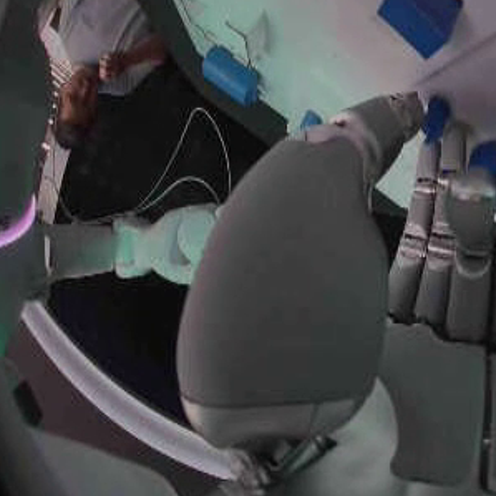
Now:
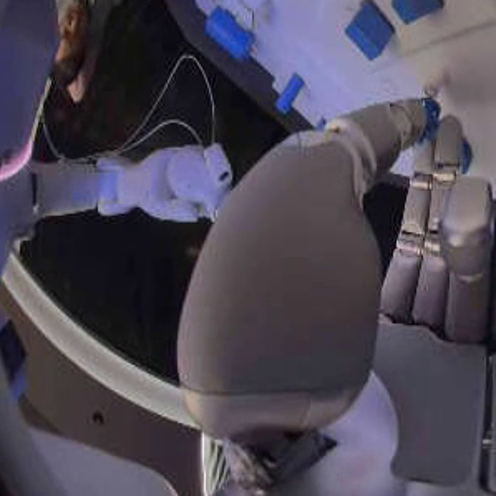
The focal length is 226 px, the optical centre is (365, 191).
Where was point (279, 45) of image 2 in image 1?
[287, 78]
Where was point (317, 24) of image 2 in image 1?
[331, 31]
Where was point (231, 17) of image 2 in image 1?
[227, 53]
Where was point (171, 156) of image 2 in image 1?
[185, 216]
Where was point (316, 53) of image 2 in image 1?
[333, 78]
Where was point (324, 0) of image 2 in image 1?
out of view
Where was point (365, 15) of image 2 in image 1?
out of view
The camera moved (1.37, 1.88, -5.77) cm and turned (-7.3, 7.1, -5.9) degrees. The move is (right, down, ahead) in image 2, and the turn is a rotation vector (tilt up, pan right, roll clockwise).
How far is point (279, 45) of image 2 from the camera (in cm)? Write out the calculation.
In image 1: (287, 78)
Lens distortion: too large to triangulate
Depth ≈ 22.6 cm
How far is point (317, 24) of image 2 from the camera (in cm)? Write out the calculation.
In image 1: (331, 31)
Lens distortion: too large to triangulate
Depth ≈ 15.8 cm
